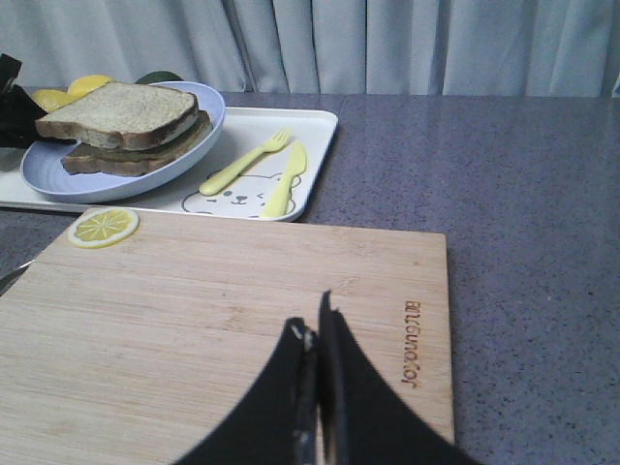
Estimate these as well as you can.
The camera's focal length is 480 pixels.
Seen from the camera, the plate at (58,174) lies at a depth of 51.6 centimeters.
Along the optical axis, the cutting board at (195,321) is offset behind the spot at (96,436) by 6.6 centimeters.
In this image, the depth of the spot at (491,256) is roughly 39.3 centimeters.
